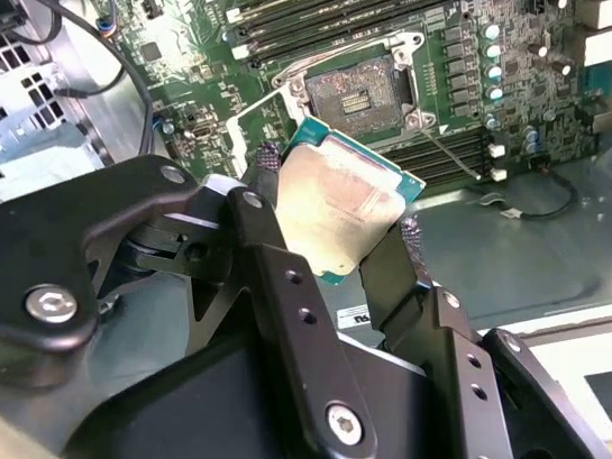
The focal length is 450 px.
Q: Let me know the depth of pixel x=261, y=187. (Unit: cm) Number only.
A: 12.5
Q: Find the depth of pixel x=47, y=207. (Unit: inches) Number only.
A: 3.0
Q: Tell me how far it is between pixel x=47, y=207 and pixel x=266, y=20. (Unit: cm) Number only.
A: 24.0
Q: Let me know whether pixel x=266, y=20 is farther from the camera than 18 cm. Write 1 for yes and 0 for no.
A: 1
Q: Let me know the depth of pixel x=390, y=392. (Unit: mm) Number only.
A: 82
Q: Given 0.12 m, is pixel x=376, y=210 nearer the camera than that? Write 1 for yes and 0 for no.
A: 0
